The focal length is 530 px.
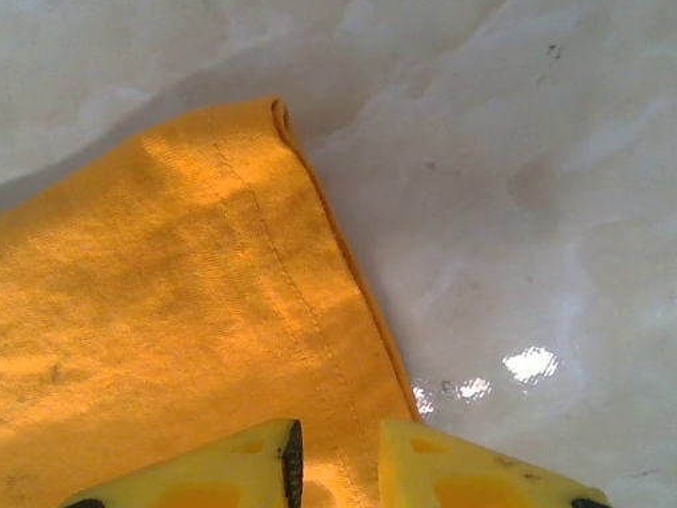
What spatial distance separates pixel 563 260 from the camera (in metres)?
0.133

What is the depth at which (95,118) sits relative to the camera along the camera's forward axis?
0.415ft

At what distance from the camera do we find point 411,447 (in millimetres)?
79

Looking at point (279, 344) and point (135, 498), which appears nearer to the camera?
point (135, 498)

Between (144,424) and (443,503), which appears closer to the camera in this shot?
(443,503)

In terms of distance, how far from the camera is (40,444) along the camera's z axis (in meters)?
0.141

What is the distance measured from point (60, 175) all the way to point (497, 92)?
0.359 feet

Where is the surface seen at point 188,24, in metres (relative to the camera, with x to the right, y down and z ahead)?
(-0.035, -0.054, 0.122)

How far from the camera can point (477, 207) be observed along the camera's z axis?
5.15 inches

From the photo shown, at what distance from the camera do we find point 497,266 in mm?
134

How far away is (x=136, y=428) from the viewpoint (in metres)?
0.140

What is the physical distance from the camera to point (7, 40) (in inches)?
4.84

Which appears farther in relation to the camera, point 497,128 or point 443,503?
point 497,128

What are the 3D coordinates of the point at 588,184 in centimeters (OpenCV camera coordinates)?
(6.2, -1.7, 12.9)

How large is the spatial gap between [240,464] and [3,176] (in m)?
0.102

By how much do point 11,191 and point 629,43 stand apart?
155mm

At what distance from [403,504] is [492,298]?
8.0 centimetres

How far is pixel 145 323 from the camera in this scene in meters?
0.132

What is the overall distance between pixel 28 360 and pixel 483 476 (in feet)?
0.385

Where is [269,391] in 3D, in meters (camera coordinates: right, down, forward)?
(-0.018, 0.036, 0.138)
